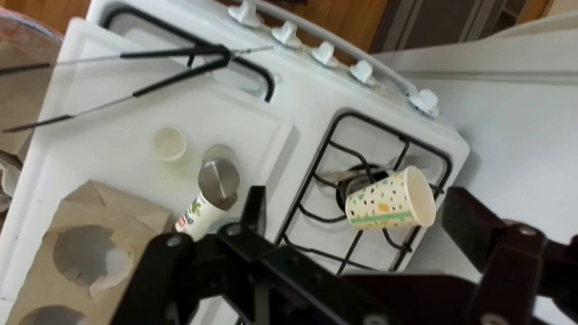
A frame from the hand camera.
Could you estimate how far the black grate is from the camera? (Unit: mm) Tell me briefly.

About 526 mm from the camera.

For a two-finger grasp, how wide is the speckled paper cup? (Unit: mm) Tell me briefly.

That'd be about 74 mm.

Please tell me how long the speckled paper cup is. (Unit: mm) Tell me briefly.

My estimate is 128 mm.

